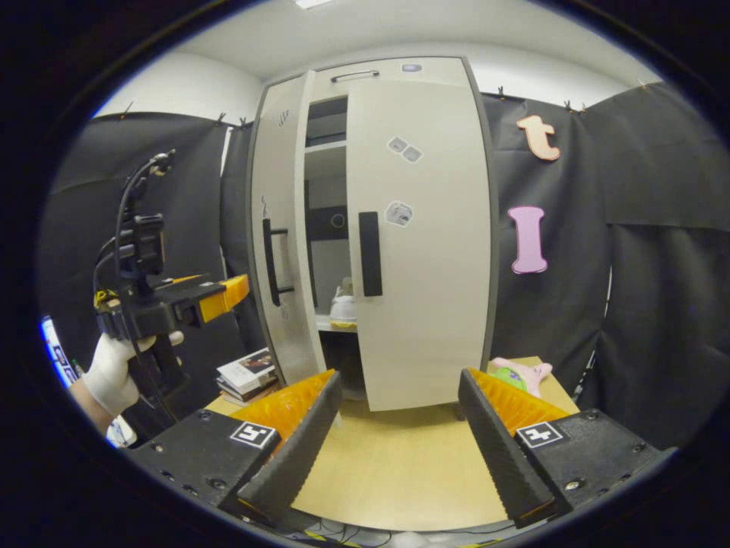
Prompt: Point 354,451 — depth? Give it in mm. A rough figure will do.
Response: 434

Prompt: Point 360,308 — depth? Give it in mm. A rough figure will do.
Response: 413

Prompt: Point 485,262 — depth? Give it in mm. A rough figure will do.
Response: 402

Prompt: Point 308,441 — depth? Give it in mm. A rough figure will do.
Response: 81

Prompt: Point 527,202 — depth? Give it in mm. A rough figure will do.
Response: 836

